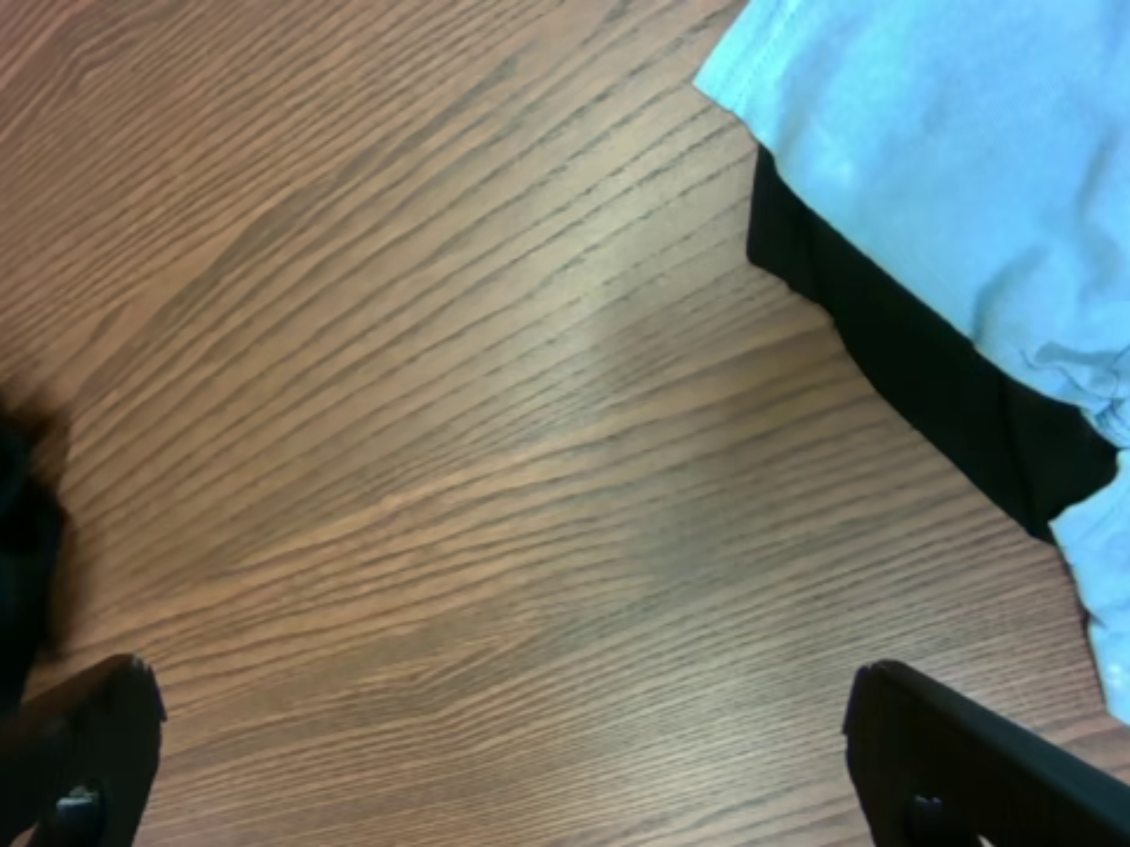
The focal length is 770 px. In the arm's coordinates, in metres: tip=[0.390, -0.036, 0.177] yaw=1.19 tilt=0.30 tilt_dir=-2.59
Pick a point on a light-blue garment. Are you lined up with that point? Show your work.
Light-blue garment: pixel (1018, 139)
Going straight down, the gripper lands at: (632, 395)
Error right in the image ≈ 0.100 m
Error up in the image ≈ 0.081 m
Image right, in the arm's axes = (cos(yaw), sin(yaw)) = (cos(1.19), sin(1.19)) = (0.372, 0.928)
Image up, in the arm's axes = (-sin(yaw), cos(yaw)) = (-0.928, 0.372)
Move = error right × image right + error up × image up = 0.100 × (0.372, 0.928) + 0.081 × (-0.928, 0.372) = (-0.038, 0.123) m
Target = tip + move = (0.390, -0.036) + (-0.038, 0.123) = (0.352, 0.087) m
Distance to move = √((-0.038)² + 0.123²) = 0.129 m
Lined up (within 0.02 m)? 0.129 ≥ 0.02, so no
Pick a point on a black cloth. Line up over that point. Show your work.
Black cloth: pixel (1018, 438)
Going straight down, the gripper lands at: (632, 395)
Error right in the image ≈ 0.117 m
Error up in the image ≈ -0.003 m
Image right, in the arm's axes = (cos(yaw), sin(yaw)) = (cos(1.19), sin(1.19)) = (0.372, 0.928)
Image up, in the arm's axes = (-sin(yaw), cos(yaw)) = (-0.928, 0.372)
Move = error right × image right + error up × image up = 0.117 × (0.372, 0.928) + (-0.003) × (-0.928, 0.372) = (0.046, 0.107) m
Target = tip + move = (0.390, -0.036) + (0.046, 0.107) = (0.436, 0.071) m
Distance to move = √(0.046² + 0.107²) = 0.116 m
Lined up to begin with (within 0.02 m)? 0.116 ≥ 0.02, so no
